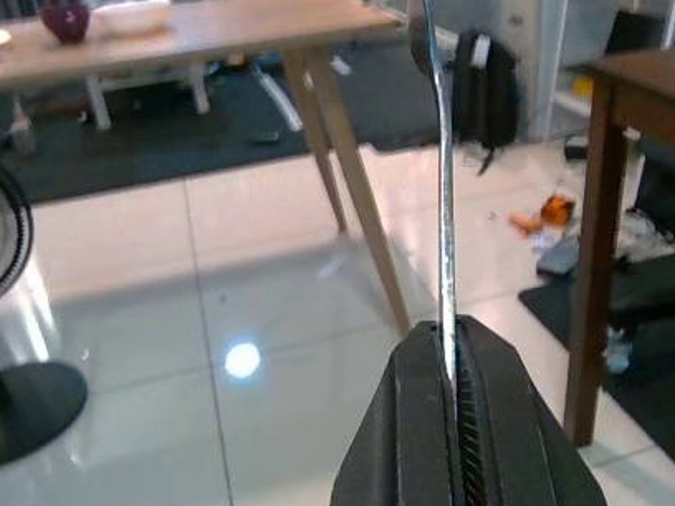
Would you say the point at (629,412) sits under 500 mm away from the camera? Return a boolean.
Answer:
false
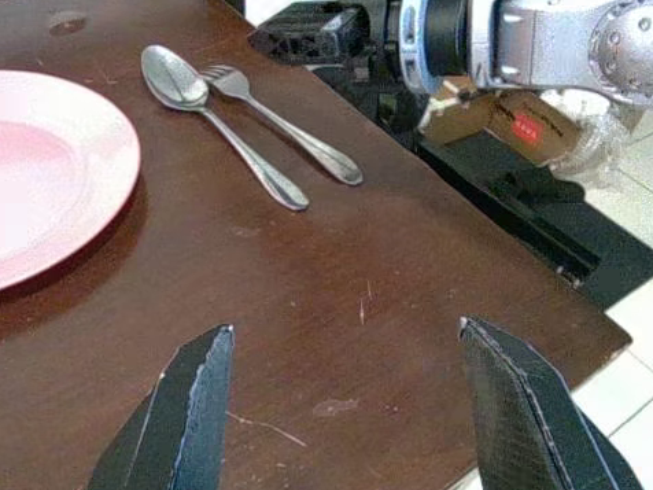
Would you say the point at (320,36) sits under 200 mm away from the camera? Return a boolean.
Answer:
false
